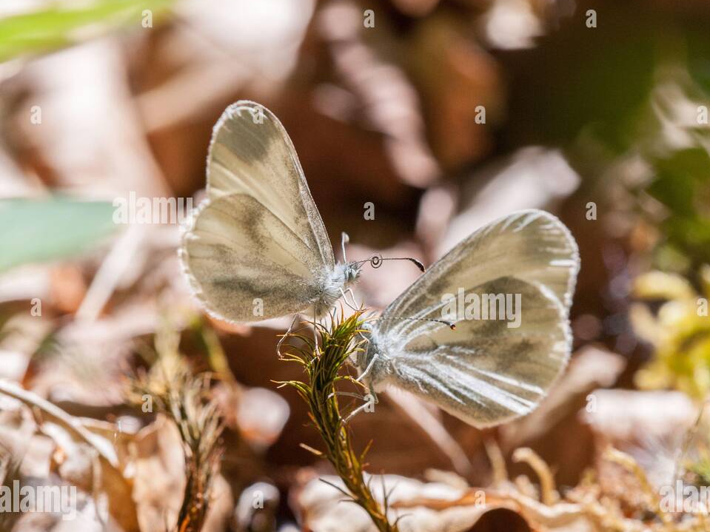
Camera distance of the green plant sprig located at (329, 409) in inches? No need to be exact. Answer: 4 inches from the camera.
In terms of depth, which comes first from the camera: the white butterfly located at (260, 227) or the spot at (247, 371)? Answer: the white butterfly located at (260, 227)
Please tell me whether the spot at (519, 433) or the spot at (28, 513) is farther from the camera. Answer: The spot at (519, 433) lies farther out.
